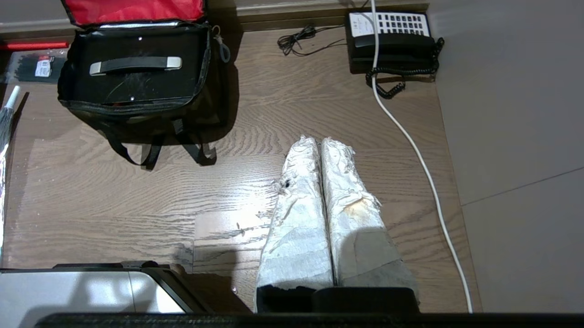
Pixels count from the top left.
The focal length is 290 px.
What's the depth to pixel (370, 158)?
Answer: Close to 69.1 cm.
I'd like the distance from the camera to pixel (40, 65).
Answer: About 79.0 cm.
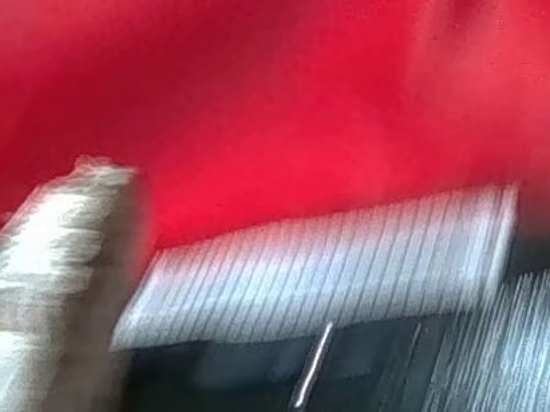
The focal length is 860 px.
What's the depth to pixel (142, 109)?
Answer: Close to 29.3 cm.
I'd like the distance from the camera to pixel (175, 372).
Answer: About 36.7 cm.
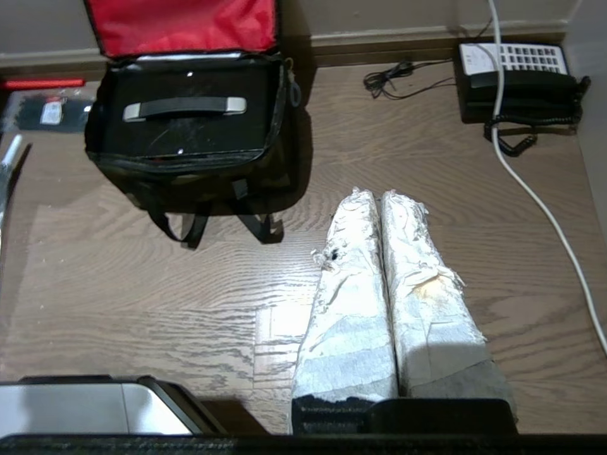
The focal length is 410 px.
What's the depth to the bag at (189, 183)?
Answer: Close to 65.4 cm.
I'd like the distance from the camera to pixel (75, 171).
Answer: About 84.0 cm.
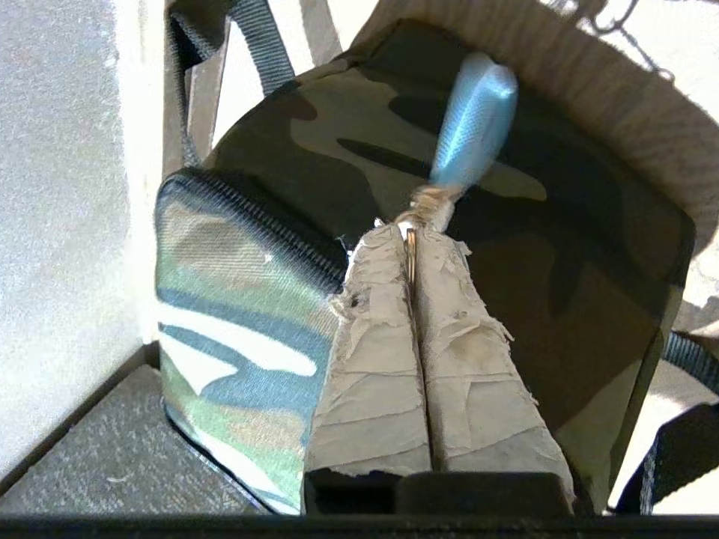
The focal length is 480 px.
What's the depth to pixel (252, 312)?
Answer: Close to 17.8 cm.
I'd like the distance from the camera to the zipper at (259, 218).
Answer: About 15.2 cm.
